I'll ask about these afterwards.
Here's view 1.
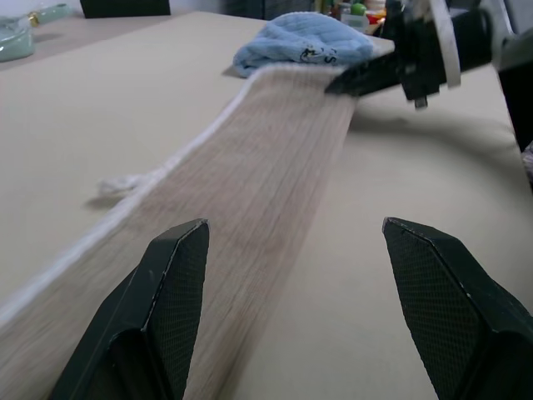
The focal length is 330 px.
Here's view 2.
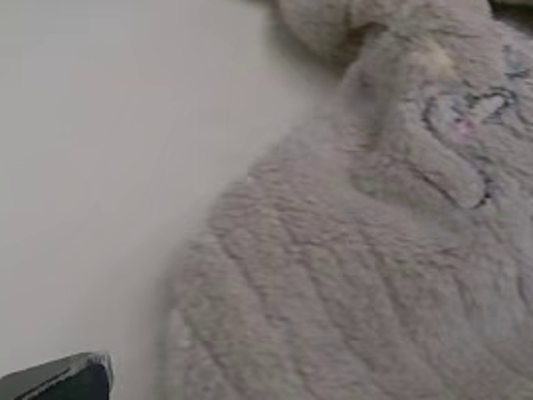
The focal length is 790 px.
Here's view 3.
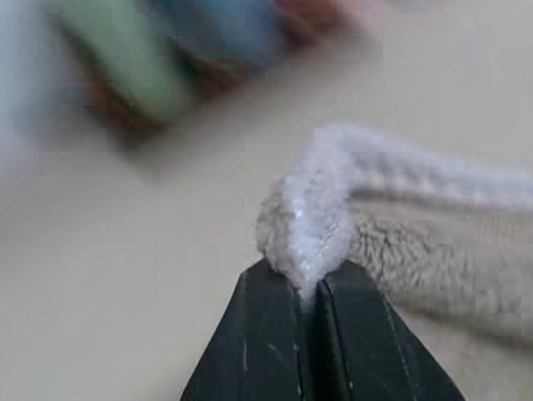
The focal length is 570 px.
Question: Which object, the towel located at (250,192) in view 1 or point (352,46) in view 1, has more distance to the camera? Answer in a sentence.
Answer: When the towel located at (250,192) in view 1 and point (352,46) in view 1 are compared by camera distance, the farther is point (352,46) in view 1.

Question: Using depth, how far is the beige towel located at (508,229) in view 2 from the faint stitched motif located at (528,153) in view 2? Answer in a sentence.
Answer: The distance of the beige towel located at (508,229) in view 2 from the faint stitched motif located at (528,153) in view 2 is about 0.7 in.

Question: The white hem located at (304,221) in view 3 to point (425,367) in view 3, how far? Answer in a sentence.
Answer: The real-world distance between the white hem located at (304,221) in view 3 and point (425,367) in view 3 is approximately 1.1 in.

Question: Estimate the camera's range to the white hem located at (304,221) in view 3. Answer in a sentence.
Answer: The picture puts the white hem located at (304,221) in view 3 at a depth of 3.4 in.

